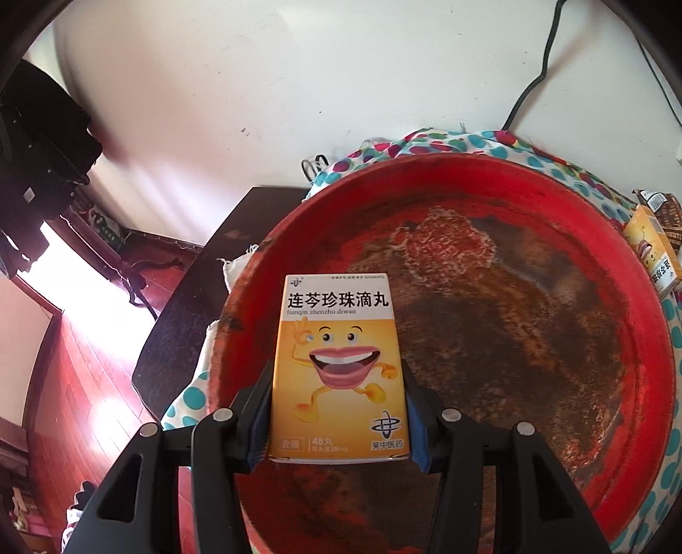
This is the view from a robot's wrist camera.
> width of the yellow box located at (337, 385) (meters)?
I'd put it at 0.050 meters.
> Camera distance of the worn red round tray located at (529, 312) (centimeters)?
It's roughly 14.2 centimeters from the lens.
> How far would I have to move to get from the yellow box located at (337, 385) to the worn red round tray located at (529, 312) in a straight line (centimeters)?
I'd say 14.0 centimeters.
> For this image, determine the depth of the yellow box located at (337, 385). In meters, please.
It's 0.095 meters away.
